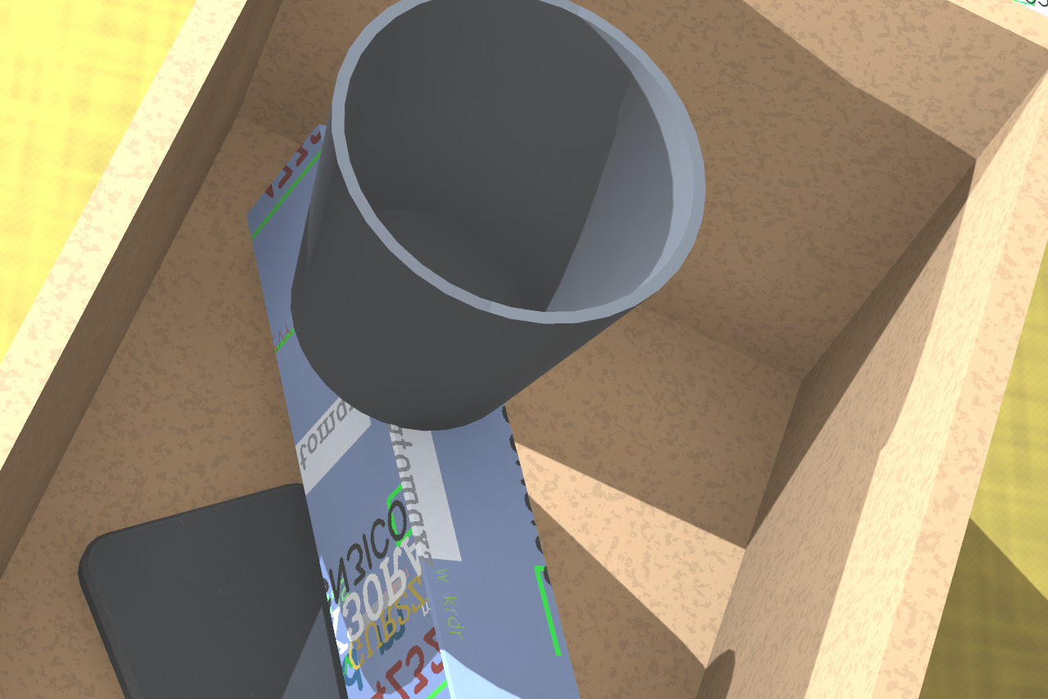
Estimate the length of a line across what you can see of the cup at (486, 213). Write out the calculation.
Physical span ≈ 8.8 cm
Edges: (315, 177), (685, 257)
Span in the image = √((685 - 315)² + (257 - 177)²) = 379 px
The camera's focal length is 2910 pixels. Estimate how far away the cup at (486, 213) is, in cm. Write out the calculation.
Distance from the camera = focal length × physical span / span in the image = 2910 × 8.8 / 379 = 67.6 cm
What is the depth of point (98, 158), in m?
0.814
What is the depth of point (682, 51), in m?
0.751
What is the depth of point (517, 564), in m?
0.723
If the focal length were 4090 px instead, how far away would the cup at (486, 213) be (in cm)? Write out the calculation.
Distance from the camera = focal length × physical span / span in the image = 4090 × 8.8 / 379 = 95.0 cm
